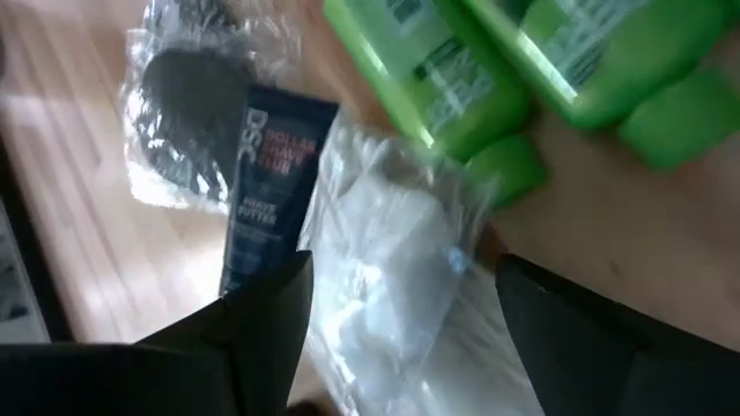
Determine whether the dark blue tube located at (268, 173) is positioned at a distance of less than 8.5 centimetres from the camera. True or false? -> False
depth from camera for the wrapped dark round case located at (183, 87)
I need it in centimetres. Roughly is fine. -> Around 19 centimetres
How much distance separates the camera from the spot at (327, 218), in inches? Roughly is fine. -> Around 5 inches
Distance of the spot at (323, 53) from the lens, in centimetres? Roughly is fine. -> Around 17 centimetres
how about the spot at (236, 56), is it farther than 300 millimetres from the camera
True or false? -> False
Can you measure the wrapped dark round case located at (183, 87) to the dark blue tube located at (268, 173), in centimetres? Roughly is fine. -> Around 7 centimetres
